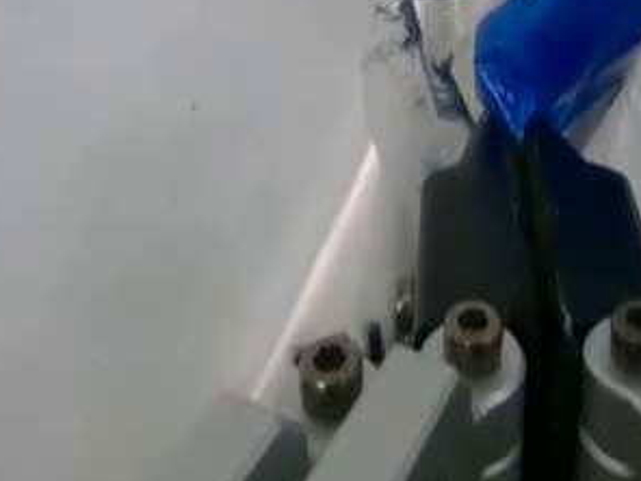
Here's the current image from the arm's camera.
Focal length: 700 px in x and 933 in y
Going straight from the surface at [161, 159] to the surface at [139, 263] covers 42 mm.
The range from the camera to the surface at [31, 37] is 330 mm.
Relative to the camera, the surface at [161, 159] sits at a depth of 360 mm.
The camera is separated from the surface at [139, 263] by 373 mm.
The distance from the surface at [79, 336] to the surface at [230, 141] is 102 mm.
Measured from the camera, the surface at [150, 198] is 365 mm away.
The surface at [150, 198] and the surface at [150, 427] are 96 mm apart.
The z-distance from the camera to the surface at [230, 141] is 367 mm.
